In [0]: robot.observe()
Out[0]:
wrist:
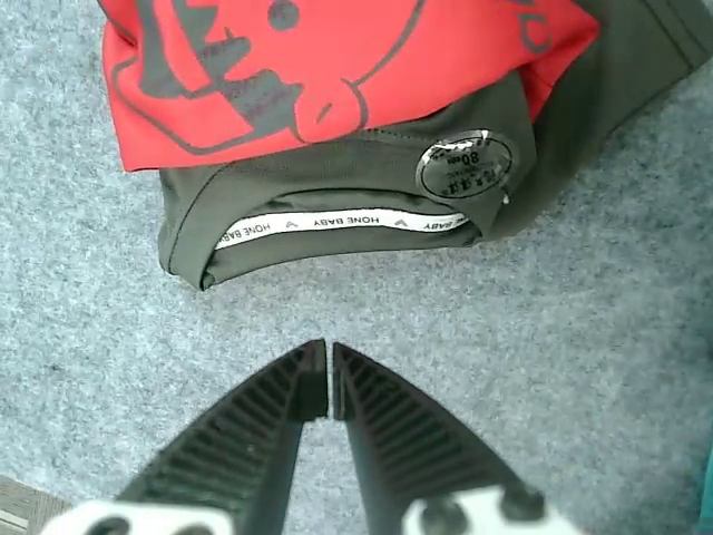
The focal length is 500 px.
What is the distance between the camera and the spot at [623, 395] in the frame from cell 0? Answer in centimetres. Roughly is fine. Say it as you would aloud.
twenty-three centimetres

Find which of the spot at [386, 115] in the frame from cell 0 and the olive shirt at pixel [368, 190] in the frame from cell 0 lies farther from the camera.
the olive shirt at pixel [368, 190] in the frame from cell 0

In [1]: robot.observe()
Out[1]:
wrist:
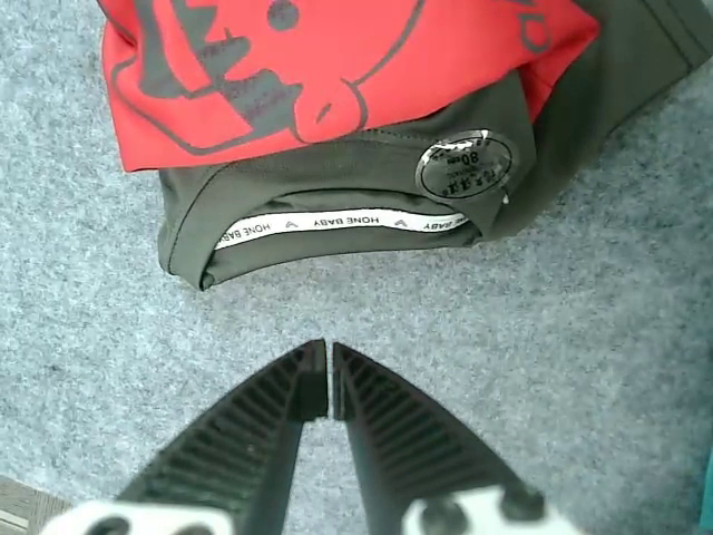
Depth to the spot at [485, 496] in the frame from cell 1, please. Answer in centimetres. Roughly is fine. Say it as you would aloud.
eight centimetres

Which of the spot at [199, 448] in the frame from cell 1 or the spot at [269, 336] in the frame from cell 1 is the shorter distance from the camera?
the spot at [199, 448] in the frame from cell 1

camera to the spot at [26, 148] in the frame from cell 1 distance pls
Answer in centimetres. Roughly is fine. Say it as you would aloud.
twenty-four centimetres

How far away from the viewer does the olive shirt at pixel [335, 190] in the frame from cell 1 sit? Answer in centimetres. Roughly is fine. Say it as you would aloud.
nineteen centimetres

